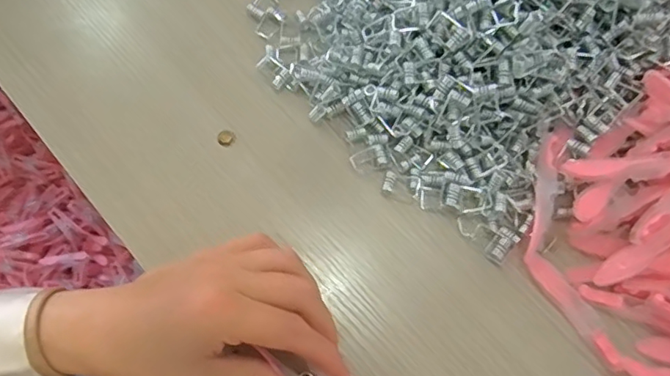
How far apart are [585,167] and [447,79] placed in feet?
0.317

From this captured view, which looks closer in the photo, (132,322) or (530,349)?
(132,322)

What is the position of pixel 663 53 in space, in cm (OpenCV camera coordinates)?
(19.8, -7.9, 36.7)

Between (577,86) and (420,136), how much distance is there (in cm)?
10.0

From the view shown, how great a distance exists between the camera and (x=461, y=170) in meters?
0.347

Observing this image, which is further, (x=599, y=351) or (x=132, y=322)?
(x=599, y=351)

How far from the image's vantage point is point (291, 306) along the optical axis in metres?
0.269

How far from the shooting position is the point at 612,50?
0.362 metres

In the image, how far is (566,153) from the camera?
35.3cm

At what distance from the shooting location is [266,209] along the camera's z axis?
34.1 centimetres

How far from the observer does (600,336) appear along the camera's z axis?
0.321m

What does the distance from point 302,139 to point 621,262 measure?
20.3 cm

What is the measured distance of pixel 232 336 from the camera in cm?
24.6

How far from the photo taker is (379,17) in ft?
1.207

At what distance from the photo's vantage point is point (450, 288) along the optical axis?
0.328 meters

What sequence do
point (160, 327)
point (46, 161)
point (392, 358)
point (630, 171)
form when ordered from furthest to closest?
point (46, 161), point (630, 171), point (392, 358), point (160, 327)

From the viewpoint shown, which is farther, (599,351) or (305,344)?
(599,351)

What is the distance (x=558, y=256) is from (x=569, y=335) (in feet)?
0.158

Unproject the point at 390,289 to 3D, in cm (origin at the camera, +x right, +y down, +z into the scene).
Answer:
(3.2, 6.3, 32.7)

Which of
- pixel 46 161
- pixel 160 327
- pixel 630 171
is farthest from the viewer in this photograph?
pixel 46 161

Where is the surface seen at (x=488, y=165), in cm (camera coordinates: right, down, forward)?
(9.3, -1.2, 35.1)

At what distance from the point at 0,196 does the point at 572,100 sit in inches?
32.40

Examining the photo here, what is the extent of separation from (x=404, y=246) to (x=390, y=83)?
4.13 inches
